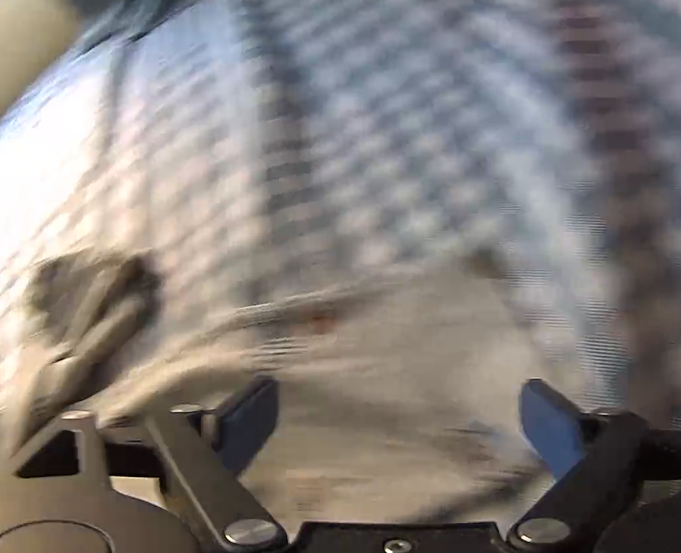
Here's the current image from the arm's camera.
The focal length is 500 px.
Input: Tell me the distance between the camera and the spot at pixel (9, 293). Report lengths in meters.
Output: 0.495 m
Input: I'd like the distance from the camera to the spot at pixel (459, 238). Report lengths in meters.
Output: 0.247 m
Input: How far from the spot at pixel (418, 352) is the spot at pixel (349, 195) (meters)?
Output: 0.113 m
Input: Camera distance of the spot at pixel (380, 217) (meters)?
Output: 0.279 m
